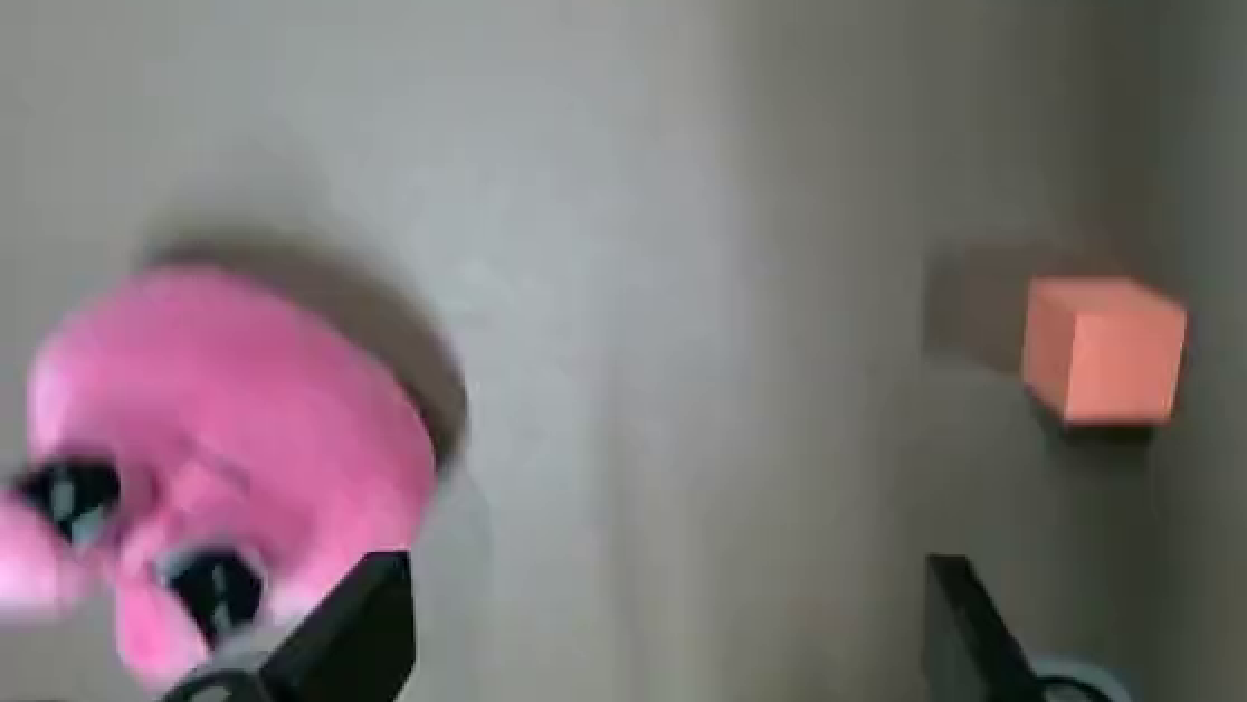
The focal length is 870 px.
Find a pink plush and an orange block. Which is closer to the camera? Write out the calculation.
Pink plush: at (213, 454), depth ≈ 37.7 cm
Orange block: at (1102, 349), depth ≈ 45.6 cm
Compare the depths: 37.7 < 45.6
Answer: pink plush
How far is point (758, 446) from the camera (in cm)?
53.3
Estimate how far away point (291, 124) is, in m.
0.467
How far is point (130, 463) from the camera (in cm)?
35.3
